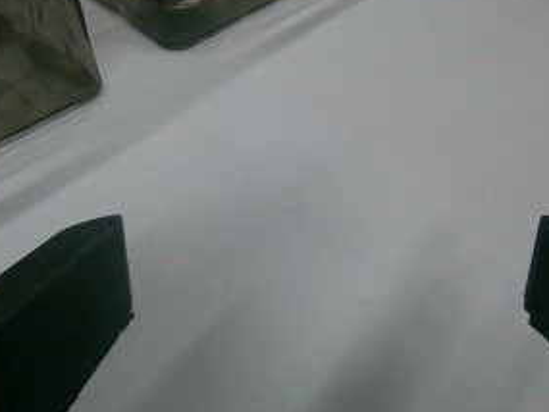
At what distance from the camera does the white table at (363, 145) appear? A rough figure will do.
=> Roughly 17 cm.
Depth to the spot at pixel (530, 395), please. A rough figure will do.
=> It's about 12 cm away.
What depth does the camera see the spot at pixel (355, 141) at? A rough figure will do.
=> Estimated at 17 cm.
